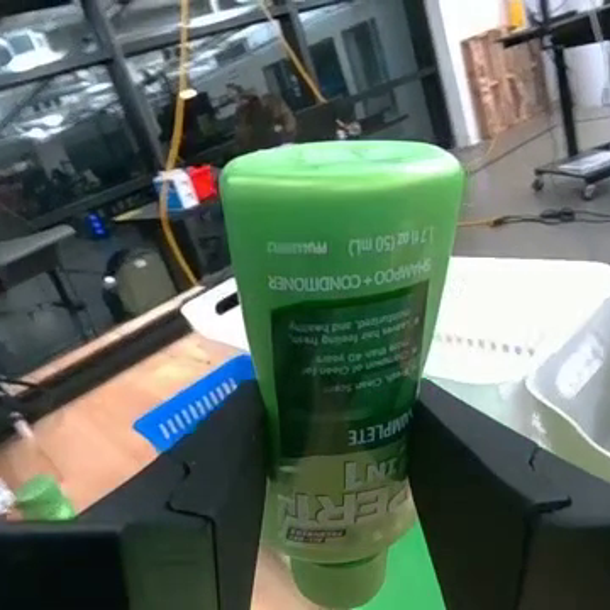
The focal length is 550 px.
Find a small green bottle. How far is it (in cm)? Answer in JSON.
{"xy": [43, 502], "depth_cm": 29.9}
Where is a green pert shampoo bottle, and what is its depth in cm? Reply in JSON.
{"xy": [339, 205], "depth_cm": 7.7}
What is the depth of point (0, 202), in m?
3.19
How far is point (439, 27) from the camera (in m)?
4.60
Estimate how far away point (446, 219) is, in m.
0.08
